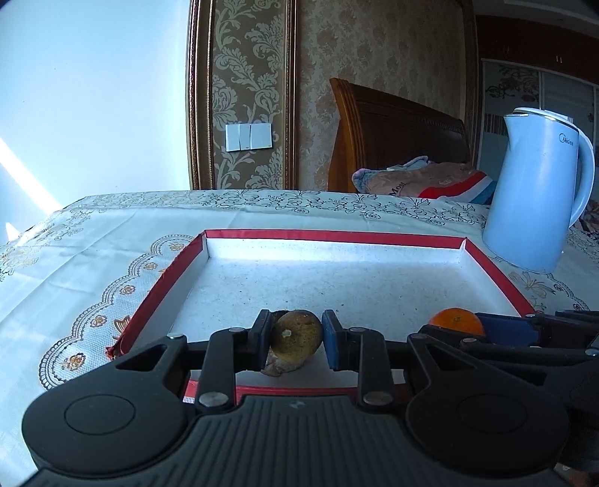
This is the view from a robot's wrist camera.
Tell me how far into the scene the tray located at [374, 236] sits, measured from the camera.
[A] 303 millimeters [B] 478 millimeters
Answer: A
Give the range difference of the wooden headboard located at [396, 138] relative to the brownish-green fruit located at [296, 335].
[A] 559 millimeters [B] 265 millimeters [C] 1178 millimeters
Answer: C
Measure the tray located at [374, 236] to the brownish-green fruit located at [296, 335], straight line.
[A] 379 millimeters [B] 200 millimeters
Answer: B
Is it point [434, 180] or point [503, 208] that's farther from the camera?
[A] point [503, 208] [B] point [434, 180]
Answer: B
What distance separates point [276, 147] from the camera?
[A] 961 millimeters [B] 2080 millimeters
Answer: A
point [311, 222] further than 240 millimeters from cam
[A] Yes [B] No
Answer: A
